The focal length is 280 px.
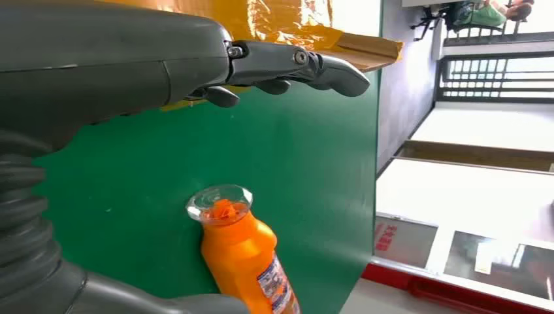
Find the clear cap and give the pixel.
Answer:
(219,201)

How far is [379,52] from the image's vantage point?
39.5cm

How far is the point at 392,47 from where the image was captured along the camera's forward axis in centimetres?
38.9

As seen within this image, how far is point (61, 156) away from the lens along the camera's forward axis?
0.669ft
